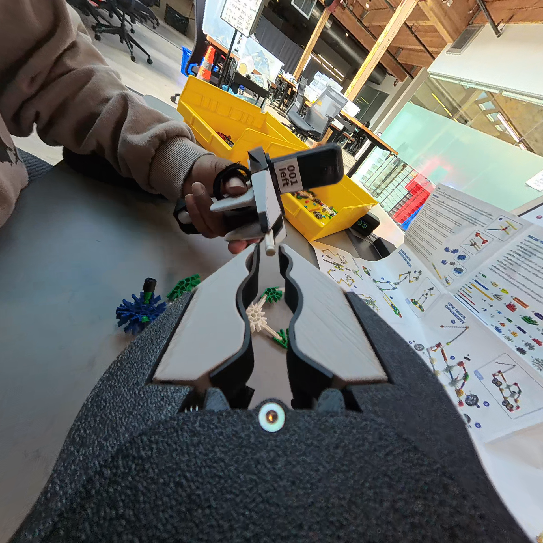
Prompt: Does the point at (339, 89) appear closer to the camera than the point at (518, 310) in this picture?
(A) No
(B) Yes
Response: (A)

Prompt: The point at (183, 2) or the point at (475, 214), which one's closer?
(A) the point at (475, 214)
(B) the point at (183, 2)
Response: (A)

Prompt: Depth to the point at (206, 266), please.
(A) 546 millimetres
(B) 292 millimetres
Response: (B)

